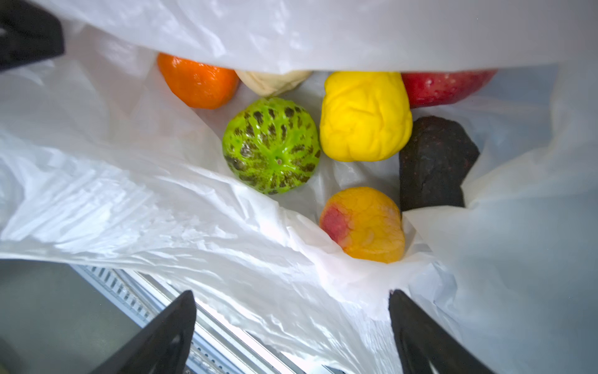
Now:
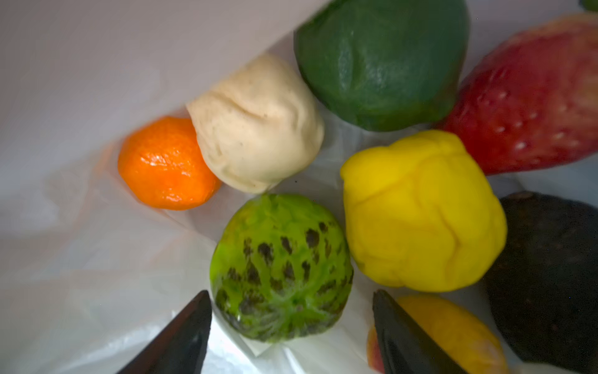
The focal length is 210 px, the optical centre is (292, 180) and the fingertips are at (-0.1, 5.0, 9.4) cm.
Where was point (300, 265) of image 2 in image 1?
[280, 127]
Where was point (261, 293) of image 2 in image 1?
[254, 143]
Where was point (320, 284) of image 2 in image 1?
[293, 144]
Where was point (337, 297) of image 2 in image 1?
[304, 157]
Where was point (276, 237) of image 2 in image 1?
[265, 109]
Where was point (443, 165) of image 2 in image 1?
[386, 78]
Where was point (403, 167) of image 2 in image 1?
[364, 76]
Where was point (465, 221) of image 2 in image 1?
[389, 112]
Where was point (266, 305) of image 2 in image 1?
[257, 152]
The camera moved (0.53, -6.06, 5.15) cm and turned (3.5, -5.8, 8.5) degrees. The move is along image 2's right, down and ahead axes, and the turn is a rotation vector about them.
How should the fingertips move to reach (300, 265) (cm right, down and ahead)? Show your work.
Match in image 1: (280, 127)
Lens distortion: small, but non-square pixels can throw off triangulation
Estimated depth ≈ 9.4 cm
Right of the camera ≈ 0.3 cm
Down from the camera ≈ 3.6 cm
Offset = (right, down, depth) - fingertips = (0.3, 3.6, 9.4) - (-0.1, 5.0, 9.4) = (0.4, -1.4, 0.0) cm
Between the fingers? maybe
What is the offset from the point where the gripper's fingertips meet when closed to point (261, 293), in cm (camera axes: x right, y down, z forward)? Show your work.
Match in image 1: (254, 143)
Lens distortion: small
Corrected for the turn = (254, 143) rotated by (-3.5, 5.8, -8.5) degrees = (272, 161)
Shift in y = 161 - 293 = -132 px
Pixels from centre = 161 - 180 = -19 px
Depth = (focal length × move down - pixels from centre × move ahead) / shift = (210 × (-6.06) - (-19) × 5.15) / (-132) = (-1272.6 - (-97.85)) / (-132) = -1174.75 / (-132) = 8.9 cm
Right of the camera ≈ -1.3 cm
Down from the camera ≈ 4.5 cm
Offset = (right, down, depth) - fingertips = (-1.3, 4.5, 8.9) - (-0.1, 5.0, 9.4) = (-1.2, -0.5, -0.5) cm
Between the fingers? yes
